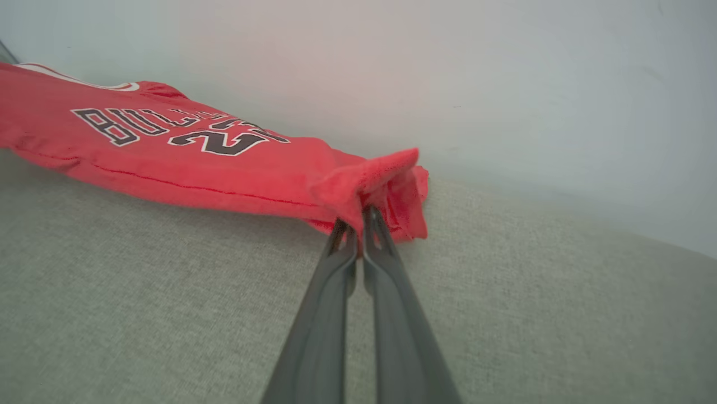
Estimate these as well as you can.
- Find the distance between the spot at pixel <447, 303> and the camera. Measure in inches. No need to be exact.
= 7
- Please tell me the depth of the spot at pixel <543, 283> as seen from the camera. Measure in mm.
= 188
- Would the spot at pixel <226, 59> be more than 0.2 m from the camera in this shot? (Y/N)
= Y.
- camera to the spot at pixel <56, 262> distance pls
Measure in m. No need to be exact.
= 0.16
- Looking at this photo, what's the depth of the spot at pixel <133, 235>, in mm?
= 181
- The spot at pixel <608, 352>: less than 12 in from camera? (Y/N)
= Y.
